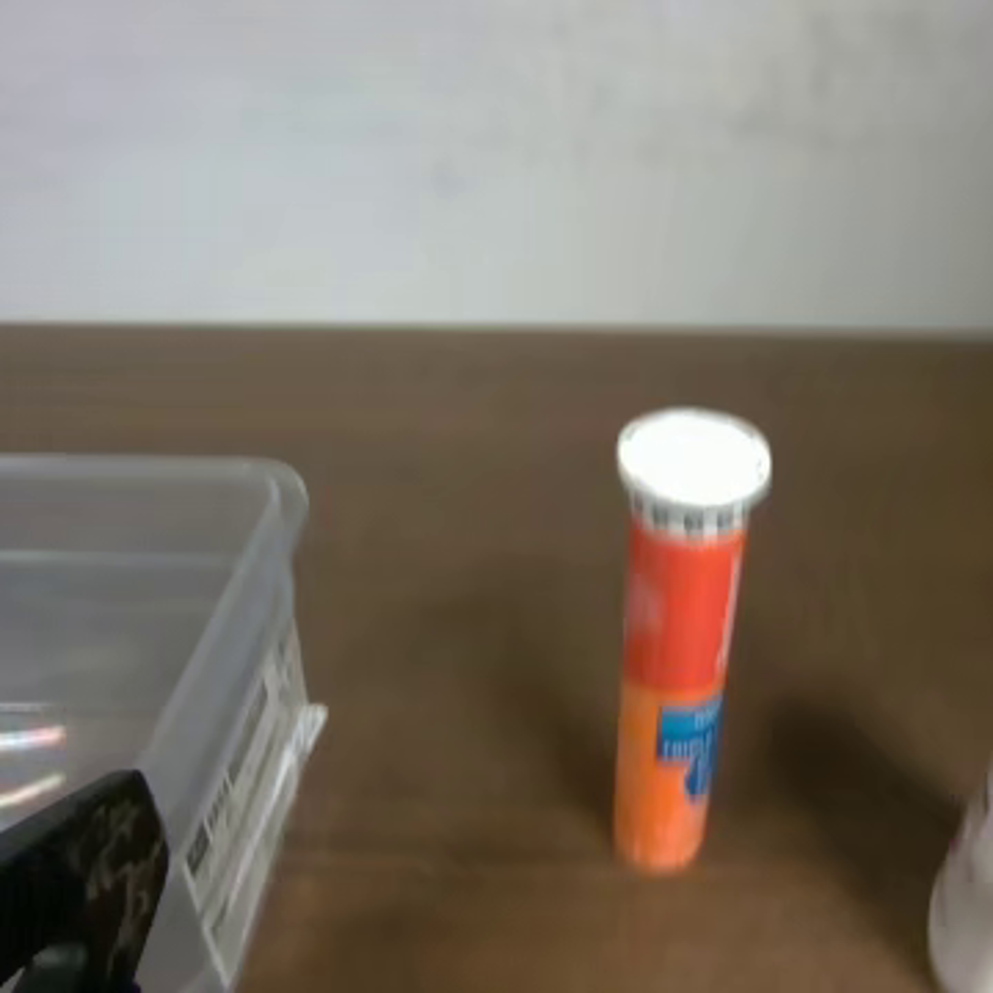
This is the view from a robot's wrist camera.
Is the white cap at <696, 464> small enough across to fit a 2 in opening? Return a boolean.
true
